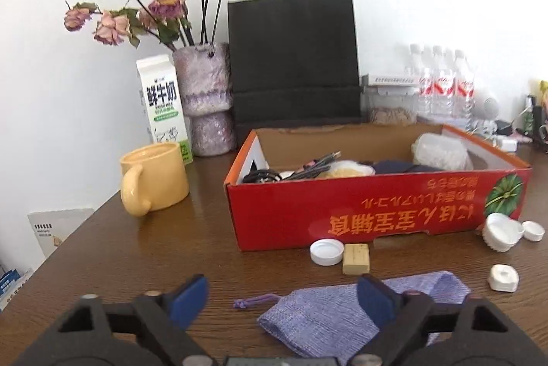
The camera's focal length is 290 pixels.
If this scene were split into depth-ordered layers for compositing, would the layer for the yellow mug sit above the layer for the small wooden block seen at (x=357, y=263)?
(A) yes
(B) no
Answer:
B
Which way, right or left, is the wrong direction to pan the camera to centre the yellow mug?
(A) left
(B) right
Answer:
B
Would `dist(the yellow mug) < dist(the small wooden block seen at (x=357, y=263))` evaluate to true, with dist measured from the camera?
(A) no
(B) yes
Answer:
A
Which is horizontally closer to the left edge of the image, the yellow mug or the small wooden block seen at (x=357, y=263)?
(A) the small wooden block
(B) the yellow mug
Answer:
B
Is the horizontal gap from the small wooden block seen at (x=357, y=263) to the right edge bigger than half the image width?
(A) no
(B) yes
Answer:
A
